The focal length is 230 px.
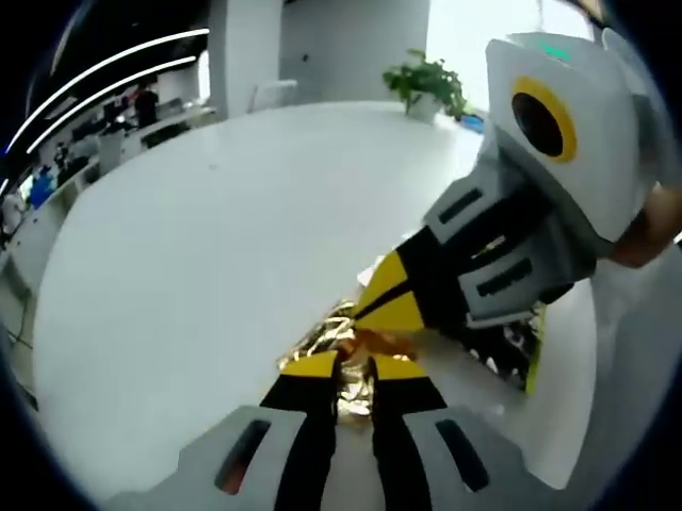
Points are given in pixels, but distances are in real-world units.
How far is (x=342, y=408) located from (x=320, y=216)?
0.572ft

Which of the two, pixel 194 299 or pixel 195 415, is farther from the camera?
pixel 194 299

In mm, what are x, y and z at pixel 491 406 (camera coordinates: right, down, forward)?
(91, 95, 95)

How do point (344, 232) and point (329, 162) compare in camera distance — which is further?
point (329, 162)

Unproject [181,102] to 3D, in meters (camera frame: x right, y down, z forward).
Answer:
(-2.502, -2.306, 2.157)

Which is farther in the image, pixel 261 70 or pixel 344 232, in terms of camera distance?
pixel 261 70

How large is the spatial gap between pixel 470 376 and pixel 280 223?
20.6cm

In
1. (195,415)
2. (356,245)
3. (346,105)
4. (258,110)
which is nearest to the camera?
(195,415)

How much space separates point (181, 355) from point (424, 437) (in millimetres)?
147

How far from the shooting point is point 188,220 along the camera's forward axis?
21.3 cm

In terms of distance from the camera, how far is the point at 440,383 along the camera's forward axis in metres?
0.111

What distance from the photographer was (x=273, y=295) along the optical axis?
0.153 metres

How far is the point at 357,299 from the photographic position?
0.155m

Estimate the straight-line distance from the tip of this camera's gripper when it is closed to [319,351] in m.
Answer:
0.015

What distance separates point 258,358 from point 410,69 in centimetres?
104.5

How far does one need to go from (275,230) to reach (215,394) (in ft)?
0.494

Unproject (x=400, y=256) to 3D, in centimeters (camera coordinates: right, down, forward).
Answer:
(2.9, 0.1, 12.1)

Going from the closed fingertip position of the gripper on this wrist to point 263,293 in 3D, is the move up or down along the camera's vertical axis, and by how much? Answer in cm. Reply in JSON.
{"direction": "up", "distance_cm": 2.2}

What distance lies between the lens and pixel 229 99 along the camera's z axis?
186.2 cm

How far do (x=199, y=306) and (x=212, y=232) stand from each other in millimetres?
89

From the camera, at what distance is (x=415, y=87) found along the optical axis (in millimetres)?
716

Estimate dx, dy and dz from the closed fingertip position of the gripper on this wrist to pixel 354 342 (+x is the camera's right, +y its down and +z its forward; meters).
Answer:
(0.007, 0.003, 0.006)

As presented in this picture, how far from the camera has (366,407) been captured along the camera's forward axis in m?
0.101

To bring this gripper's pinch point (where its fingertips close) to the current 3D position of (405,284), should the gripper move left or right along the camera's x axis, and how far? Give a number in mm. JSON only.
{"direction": "right", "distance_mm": 34}

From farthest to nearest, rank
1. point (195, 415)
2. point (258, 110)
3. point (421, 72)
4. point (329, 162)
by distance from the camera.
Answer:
point (258, 110), point (421, 72), point (329, 162), point (195, 415)

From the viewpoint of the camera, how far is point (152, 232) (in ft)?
0.643

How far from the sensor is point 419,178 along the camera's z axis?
316mm
